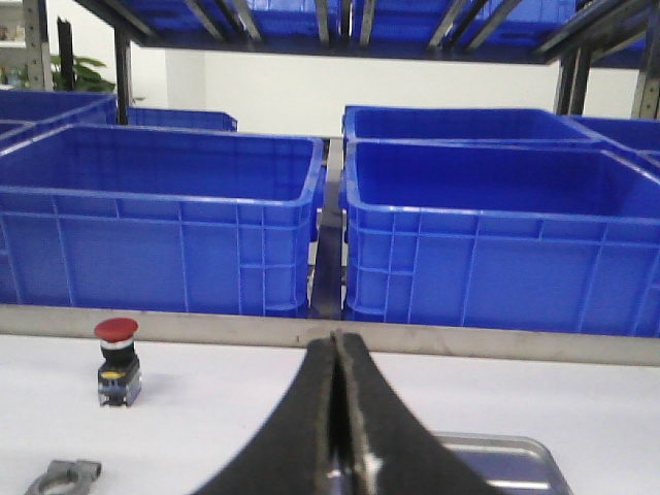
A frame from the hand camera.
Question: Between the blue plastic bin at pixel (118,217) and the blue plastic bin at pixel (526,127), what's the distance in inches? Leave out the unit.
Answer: 34.1

